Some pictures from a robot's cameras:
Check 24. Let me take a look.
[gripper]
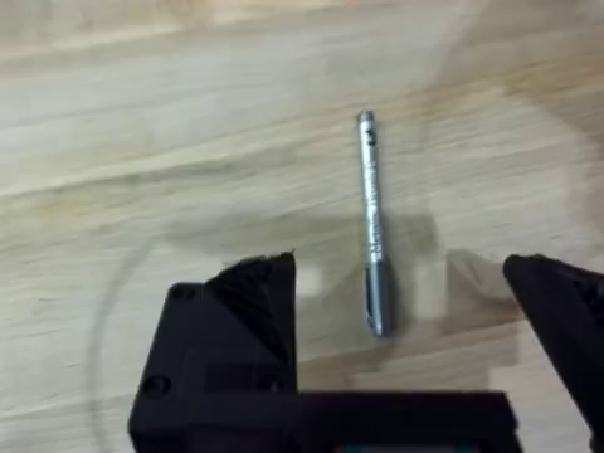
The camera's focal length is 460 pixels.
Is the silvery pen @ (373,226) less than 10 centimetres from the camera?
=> no
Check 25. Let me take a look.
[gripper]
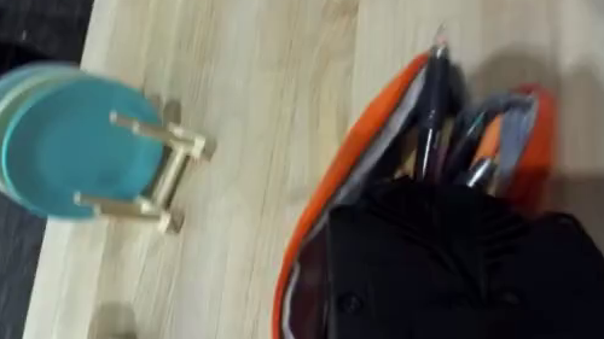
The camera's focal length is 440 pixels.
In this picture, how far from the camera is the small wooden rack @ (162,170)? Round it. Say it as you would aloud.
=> thirty-eight centimetres
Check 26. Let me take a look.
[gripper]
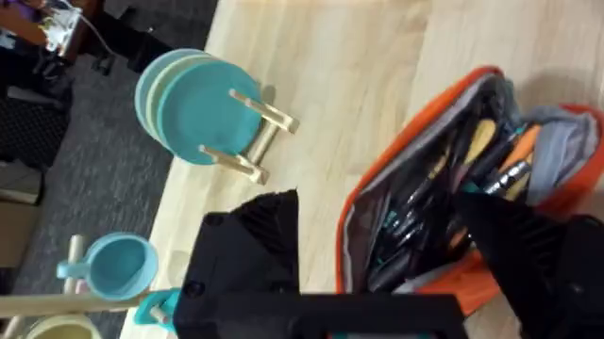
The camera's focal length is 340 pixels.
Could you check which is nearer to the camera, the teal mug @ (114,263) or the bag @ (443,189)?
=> the bag
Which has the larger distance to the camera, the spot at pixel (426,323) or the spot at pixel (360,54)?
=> the spot at pixel (360,54)
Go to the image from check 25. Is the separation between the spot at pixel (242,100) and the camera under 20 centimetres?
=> no
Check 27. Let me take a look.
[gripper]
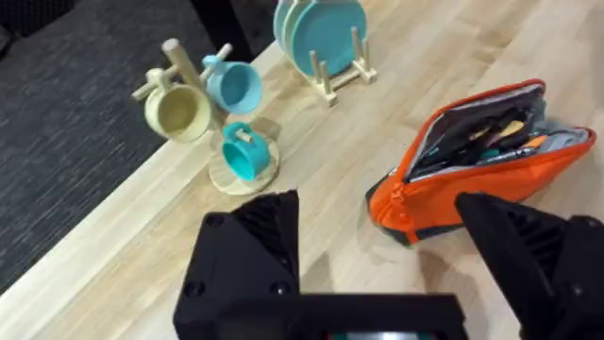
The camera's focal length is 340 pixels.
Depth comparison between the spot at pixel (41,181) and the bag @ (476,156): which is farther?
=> the spot at pixel (41,181)
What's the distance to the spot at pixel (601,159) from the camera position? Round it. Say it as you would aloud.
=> thirty-nine centimetres
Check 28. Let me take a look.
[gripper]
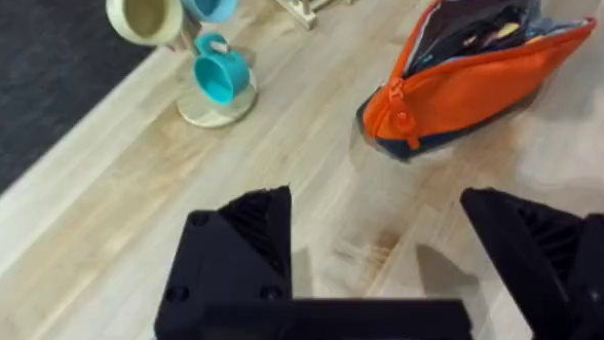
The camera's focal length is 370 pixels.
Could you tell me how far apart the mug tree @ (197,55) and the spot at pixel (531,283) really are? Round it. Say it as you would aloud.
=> thirty-five centimetres
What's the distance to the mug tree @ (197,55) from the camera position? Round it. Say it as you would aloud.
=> thirty-nine centimetres
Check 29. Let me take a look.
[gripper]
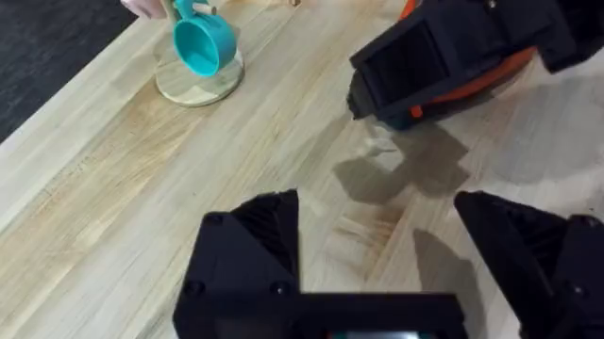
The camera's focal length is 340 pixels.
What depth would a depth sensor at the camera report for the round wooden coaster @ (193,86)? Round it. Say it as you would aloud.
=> thirty-eight centimetres
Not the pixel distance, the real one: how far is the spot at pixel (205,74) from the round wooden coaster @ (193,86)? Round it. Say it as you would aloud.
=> five centimetres
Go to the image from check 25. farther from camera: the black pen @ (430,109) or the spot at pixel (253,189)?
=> the spot at pixel (253,189)
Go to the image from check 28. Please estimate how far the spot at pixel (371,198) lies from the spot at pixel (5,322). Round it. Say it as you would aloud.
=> thirty-nine centimetres
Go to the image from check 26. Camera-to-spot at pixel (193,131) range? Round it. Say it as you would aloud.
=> thirty-six centimetres
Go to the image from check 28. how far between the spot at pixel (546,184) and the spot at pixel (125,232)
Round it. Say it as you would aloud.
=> forty-two centimetres
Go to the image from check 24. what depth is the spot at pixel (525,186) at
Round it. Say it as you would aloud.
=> thirty centimetres
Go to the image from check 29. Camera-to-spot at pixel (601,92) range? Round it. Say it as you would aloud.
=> thirty-five centimetres
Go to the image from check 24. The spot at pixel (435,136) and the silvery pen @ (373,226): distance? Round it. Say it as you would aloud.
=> eight centimetres
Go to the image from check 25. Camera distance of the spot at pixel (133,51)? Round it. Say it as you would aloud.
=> forty-four centimetres
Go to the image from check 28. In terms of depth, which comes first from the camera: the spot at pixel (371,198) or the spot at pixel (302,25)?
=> the spot at pixel (371,198)
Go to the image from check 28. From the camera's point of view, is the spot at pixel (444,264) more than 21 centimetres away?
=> yes
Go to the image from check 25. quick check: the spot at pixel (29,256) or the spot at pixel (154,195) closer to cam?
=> the spot at pixel (154,195)
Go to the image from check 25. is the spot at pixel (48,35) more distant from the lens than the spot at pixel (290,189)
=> yes
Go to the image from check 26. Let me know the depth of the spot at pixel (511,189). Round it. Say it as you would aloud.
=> twenty-four centimetres
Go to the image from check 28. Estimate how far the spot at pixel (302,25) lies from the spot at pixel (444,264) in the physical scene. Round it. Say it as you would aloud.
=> thirty-four centimetres
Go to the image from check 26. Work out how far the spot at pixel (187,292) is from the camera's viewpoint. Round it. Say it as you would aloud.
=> twelve centimetres
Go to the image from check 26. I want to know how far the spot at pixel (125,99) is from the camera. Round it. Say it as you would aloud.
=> two hundred twenty-seven centimetres
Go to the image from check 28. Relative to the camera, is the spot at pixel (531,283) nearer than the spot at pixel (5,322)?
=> yes
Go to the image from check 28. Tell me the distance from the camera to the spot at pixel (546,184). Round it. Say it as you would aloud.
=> thirty-six centimetres
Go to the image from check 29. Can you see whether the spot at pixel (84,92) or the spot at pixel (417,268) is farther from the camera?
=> the spot at pixel (84,92)
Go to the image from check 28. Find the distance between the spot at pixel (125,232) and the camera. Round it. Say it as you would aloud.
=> forty centimetres
